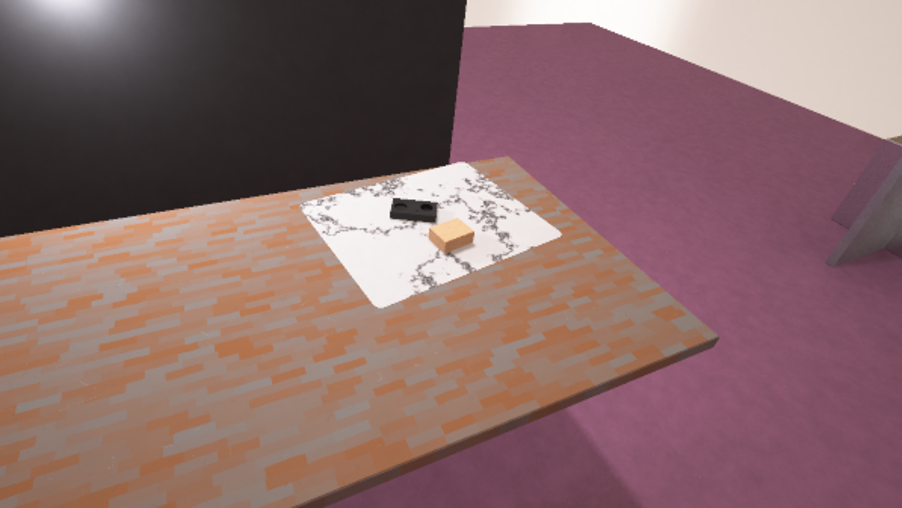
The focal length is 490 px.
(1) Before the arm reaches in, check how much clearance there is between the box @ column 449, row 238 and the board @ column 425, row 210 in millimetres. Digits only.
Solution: 38
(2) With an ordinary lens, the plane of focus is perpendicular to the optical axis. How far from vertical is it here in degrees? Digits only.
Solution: 39
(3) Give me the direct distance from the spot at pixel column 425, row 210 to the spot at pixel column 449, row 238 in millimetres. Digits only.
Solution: 134
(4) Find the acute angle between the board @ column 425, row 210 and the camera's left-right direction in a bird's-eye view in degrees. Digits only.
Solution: 2
